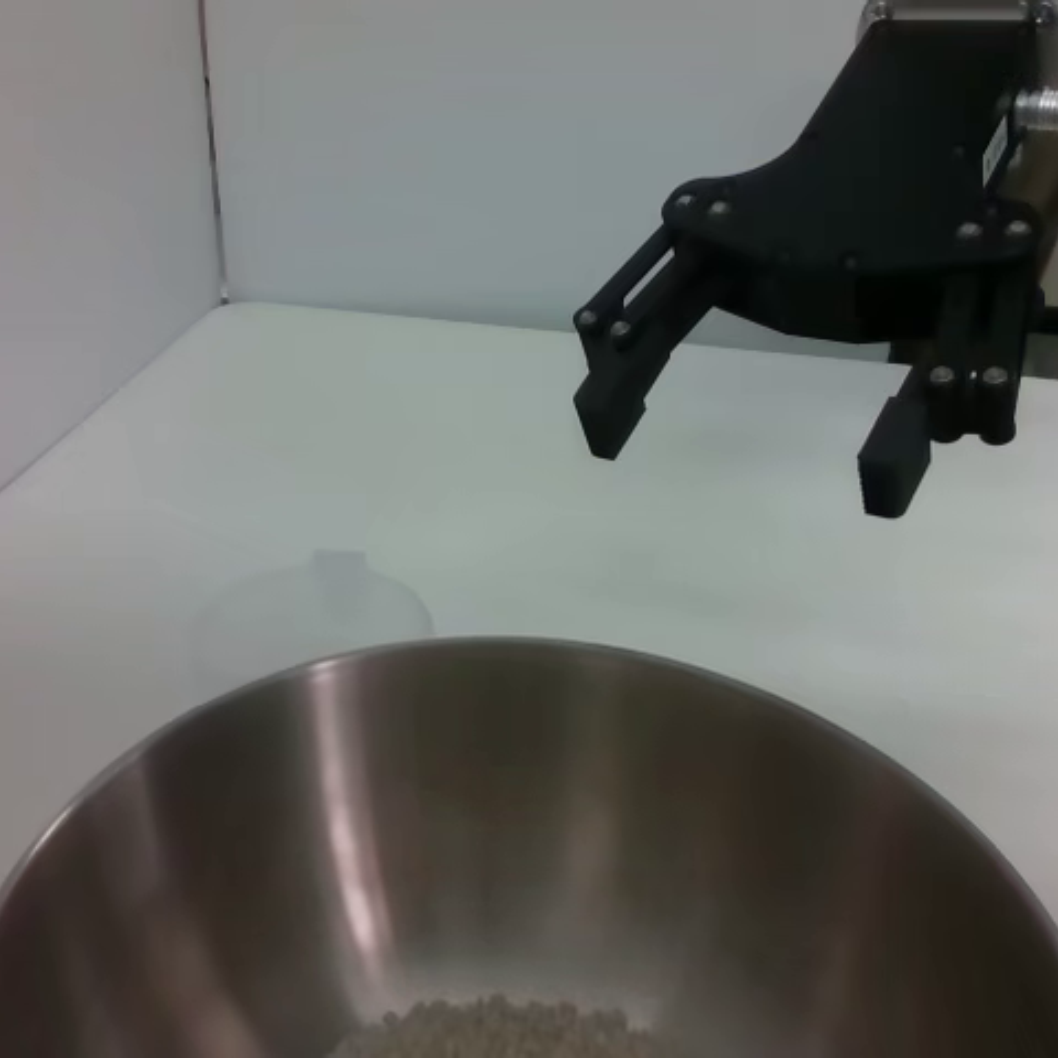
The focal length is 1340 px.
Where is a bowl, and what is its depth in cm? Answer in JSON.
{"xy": [389, 827], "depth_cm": 36.7}
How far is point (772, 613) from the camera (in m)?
0.538
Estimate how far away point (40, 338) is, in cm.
63.9
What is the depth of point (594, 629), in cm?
52.9
